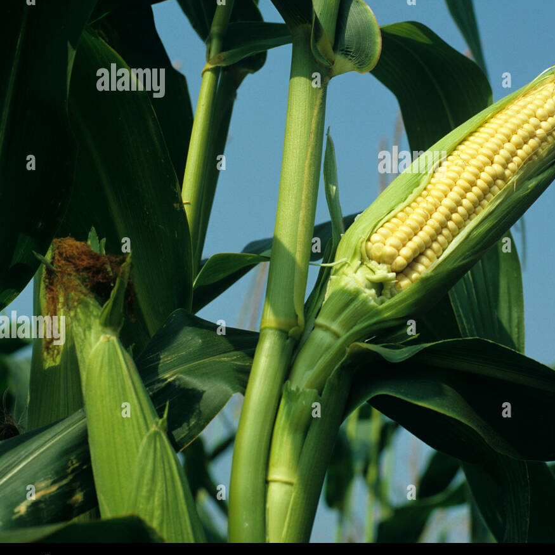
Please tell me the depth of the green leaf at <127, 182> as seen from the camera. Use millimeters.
645 mm.
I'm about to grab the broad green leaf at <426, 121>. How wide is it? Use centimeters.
About 6.9 cm across.
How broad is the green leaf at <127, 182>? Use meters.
I'd say 0.065 m.
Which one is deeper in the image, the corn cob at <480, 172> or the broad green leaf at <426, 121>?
It's the broad green leaf.
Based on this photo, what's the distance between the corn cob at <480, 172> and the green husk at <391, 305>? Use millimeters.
I'd say 98 mm.
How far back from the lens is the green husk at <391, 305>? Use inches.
Its depth is about 22.9 in.
